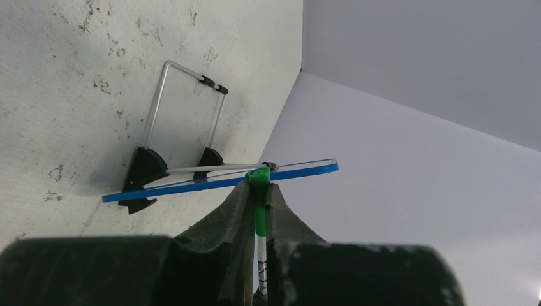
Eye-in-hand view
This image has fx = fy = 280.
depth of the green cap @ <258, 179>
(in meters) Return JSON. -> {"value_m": 0.136}
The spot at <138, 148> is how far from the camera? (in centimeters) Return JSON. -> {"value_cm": 29.4}
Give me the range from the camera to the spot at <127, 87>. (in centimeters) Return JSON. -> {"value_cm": 25.3}
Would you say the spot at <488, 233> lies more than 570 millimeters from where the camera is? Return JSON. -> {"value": true}
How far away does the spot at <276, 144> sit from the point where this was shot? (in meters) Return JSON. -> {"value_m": 0.939}
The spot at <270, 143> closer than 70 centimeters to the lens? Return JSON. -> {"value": false}
